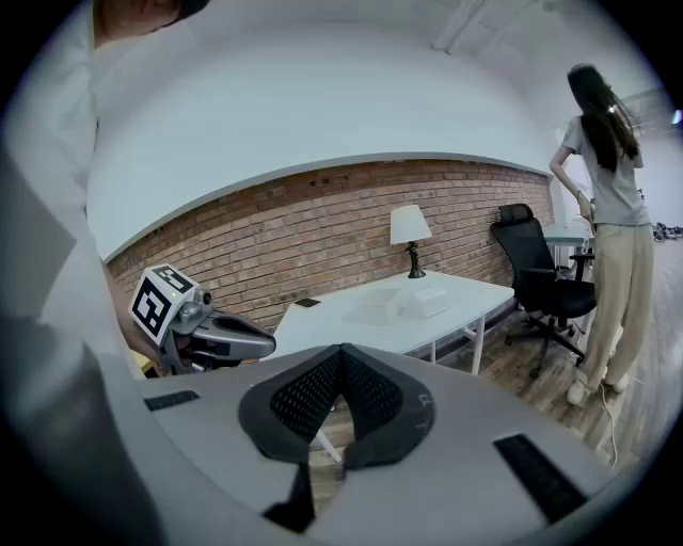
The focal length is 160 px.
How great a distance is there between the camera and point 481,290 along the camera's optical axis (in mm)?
451

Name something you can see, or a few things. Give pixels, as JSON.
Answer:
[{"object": "office chair", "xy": [540, 277]}]

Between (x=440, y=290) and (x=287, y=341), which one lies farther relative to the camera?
(x=287, y=341)

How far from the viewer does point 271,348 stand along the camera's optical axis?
0.190m

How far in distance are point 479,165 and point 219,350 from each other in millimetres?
1785

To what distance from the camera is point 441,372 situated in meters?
0.061

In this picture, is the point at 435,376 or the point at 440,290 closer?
the point at 435,376

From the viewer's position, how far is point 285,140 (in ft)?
2.160

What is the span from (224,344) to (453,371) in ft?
0.727

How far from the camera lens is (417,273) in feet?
2.601

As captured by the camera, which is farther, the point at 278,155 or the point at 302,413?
the point at 278,155

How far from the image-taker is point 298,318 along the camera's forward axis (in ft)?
2.131

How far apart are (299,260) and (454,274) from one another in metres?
1.032

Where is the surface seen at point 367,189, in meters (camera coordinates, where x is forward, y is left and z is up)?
(0.875, -0.146, 0.470)

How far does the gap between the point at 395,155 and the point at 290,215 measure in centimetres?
67.8

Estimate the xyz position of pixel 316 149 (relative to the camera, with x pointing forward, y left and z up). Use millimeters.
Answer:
(686, 128, 595)

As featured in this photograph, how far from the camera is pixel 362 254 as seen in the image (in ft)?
2.989

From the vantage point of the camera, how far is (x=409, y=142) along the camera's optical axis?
28.94 inches
